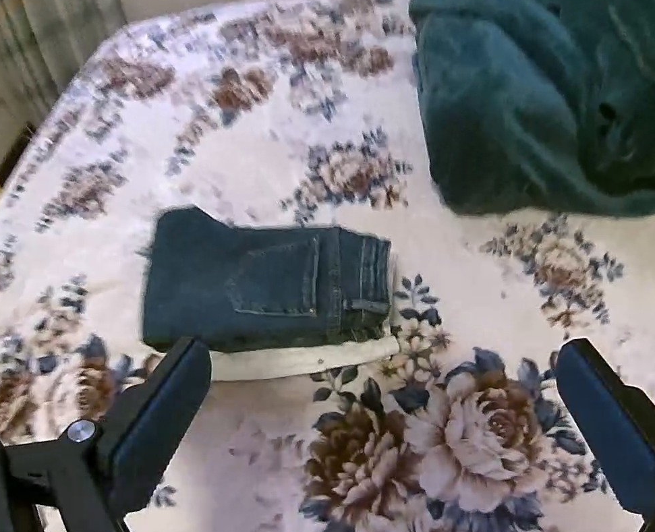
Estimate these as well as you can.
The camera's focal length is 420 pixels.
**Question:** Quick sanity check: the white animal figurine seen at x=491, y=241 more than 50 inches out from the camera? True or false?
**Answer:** I don't see the white animal figurine anywhere in the frame.

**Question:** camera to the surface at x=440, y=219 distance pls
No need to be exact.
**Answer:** I'd estimate 28 inches.

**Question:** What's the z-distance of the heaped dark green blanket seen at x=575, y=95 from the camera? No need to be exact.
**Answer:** Approximately 23 inches.

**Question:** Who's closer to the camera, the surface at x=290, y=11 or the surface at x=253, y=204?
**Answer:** Closer: the surface at x=253, y=204

